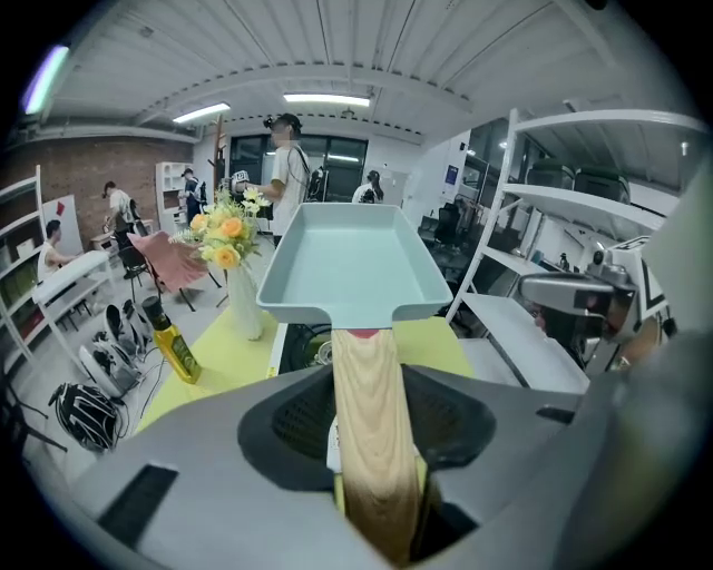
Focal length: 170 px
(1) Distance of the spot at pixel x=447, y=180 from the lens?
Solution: About 356 cm.
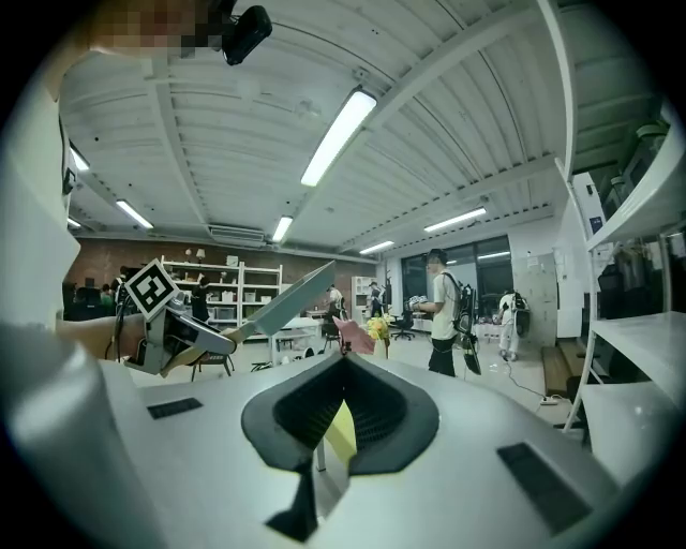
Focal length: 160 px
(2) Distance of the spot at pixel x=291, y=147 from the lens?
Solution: About 157 cm.
